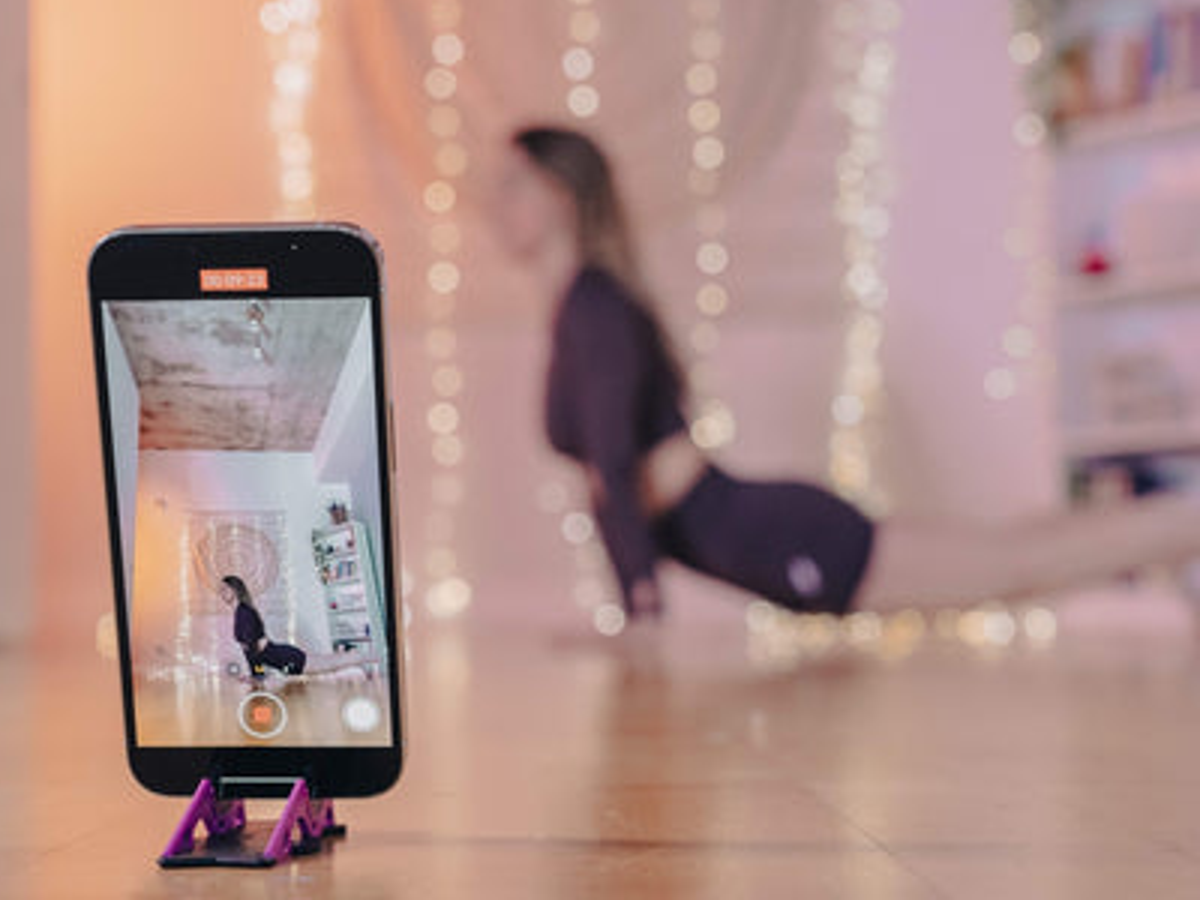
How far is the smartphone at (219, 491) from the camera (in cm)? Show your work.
Edges: (234, 224), (263, 797)
Actual size across the view ≈ 26.9 cm
Size in pixels = √((263 − 234)² + (797 − 224)²) = 574 px
Focal length ≈ 1800 px
Distance from the camera = focal length × actual size / size in pixels = 1800 × 26.9 / 574 = 84.4 cm
